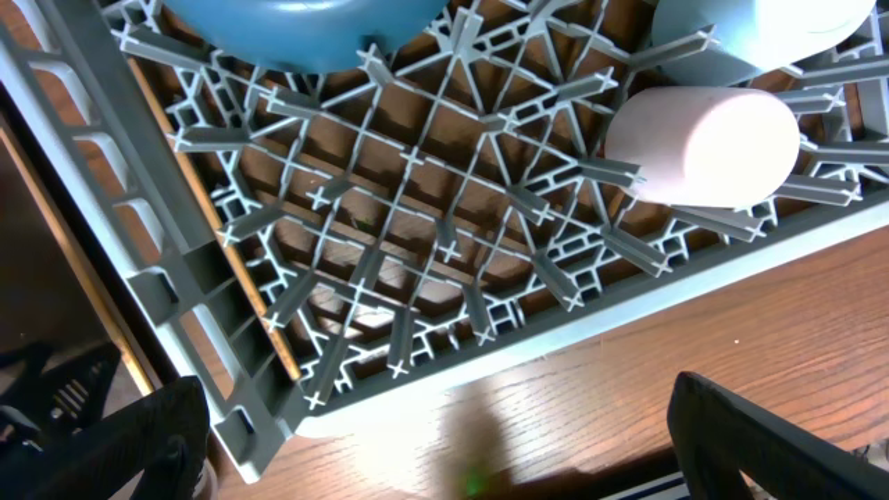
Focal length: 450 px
Operator: Give the two-axis move, ignoring depth, that centers the gripper on the pale bowl at (757, 28).
1: left 15.0 cm, down 7.8 cm 2: right 15.0 cm, up 7.8 cm 3: left 15.0 cm, up 7.8 cm 4: right 15.0 cm, down 7.8 cm
Robot: 2: right 15.0 cm, up 7.8 cm
Operator: Identify the one nearer the gripper fingertips: the thin wooden stick at (209, 209) or the rack at (400, 339).
1: the rack 2: the thin wooden stick
Robot: 1: the rack
Operator: Give me the depth of the pale bowl at (757, 28).
1: 21.2 cm 2: 14.8 cm
Robot: 1: 21.2 cm
